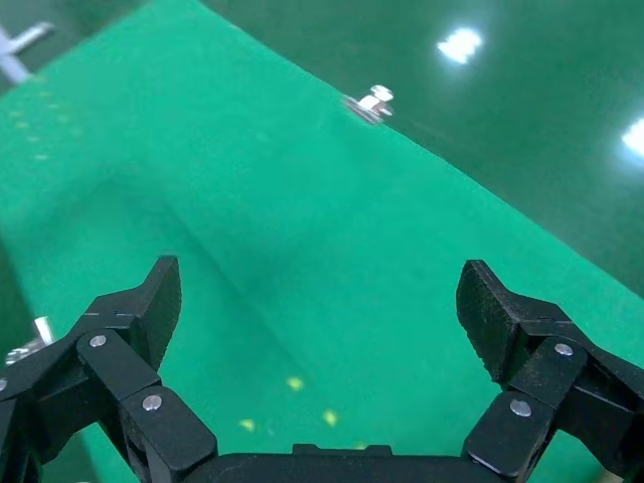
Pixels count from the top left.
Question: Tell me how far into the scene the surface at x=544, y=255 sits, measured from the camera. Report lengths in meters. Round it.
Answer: 0.54 m

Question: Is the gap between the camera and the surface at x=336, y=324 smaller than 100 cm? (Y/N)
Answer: Y

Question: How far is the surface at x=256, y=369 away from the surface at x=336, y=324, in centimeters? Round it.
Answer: 12 cm

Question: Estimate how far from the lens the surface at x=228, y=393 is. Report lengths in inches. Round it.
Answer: 21 in

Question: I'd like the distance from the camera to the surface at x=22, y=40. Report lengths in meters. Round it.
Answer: 2.13 m

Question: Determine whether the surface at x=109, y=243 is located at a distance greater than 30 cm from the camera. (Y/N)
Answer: Y

